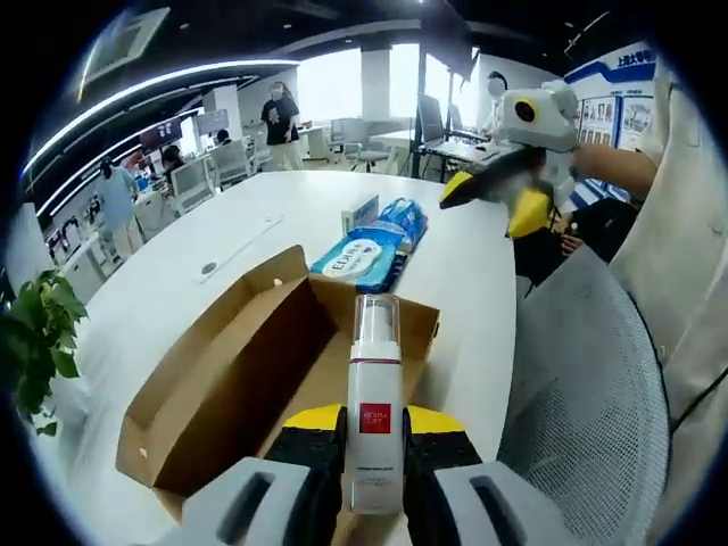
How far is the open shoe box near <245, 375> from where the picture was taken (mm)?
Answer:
Roughly 197 millimetres.
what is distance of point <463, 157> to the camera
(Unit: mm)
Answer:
The camera is 747 millimetres from point <463, 157>.
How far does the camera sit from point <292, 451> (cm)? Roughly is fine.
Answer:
It's roughly 7 centimetres from the lens.
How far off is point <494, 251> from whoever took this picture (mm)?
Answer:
Estimated at 455 millimetres.
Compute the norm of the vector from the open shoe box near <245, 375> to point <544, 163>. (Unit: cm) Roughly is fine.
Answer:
Best guess: 35 centimetres.
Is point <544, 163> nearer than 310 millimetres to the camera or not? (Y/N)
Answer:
Y.
